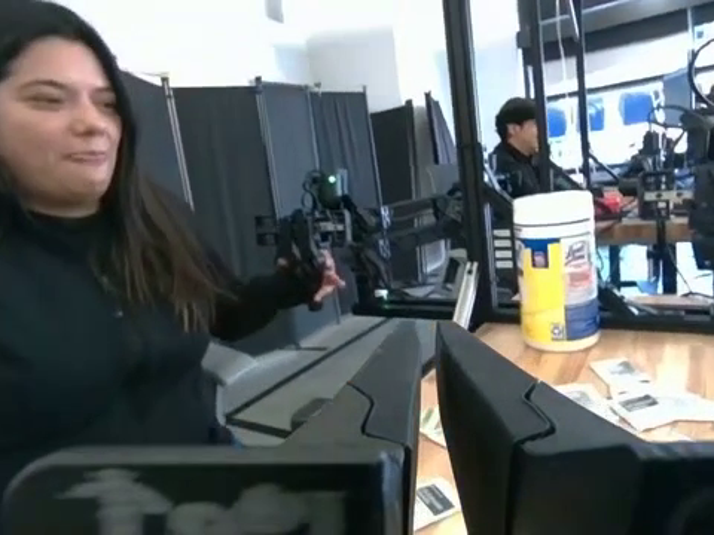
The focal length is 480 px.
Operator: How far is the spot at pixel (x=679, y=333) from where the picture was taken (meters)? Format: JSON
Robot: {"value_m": 0.648}
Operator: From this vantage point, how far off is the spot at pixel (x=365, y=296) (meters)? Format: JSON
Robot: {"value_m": 0.981}
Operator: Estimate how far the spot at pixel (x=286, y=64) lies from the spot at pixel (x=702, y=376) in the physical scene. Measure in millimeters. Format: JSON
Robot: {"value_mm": 3976}
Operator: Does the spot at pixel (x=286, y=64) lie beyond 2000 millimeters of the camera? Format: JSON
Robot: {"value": true}
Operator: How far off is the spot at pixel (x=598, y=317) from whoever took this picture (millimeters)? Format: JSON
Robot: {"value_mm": 658}
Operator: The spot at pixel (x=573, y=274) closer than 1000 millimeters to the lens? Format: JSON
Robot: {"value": true}
